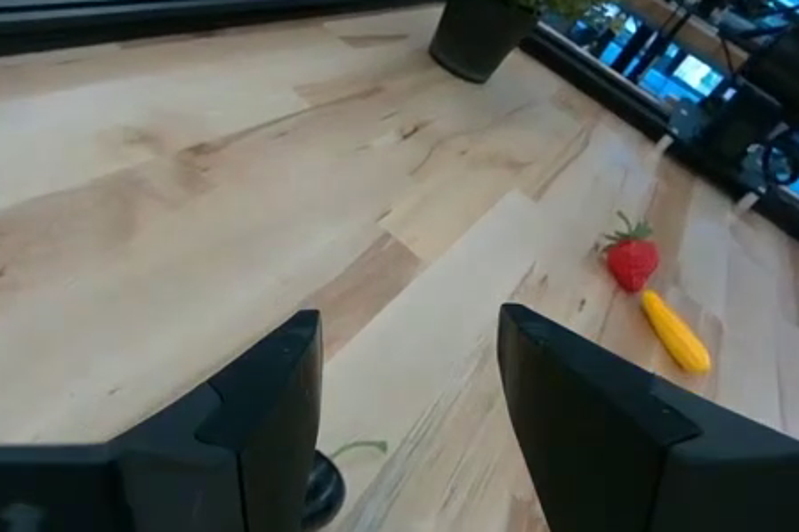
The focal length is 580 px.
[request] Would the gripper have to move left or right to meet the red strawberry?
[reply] Horizontally, the red strawberry is offset from the gripper to the right.
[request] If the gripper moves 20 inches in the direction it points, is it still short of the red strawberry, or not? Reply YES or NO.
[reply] NO.
